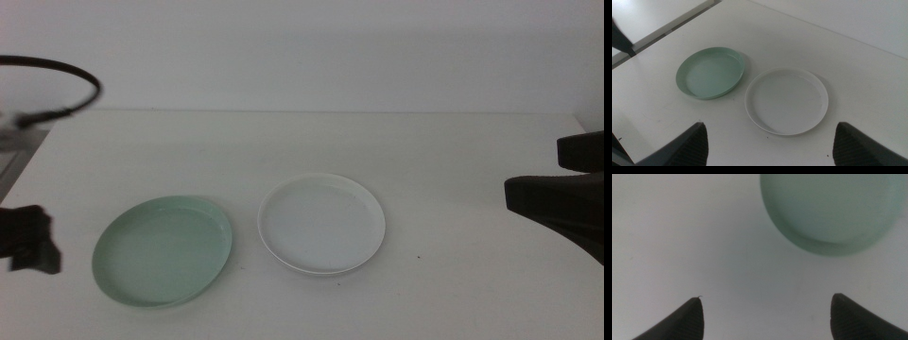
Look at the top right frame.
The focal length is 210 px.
How far away from the fingertips is the white bowl at x=787, y=100?
[A] 14.9 in
[B] 10.0 in
[C] 6.7 in
Answer: A
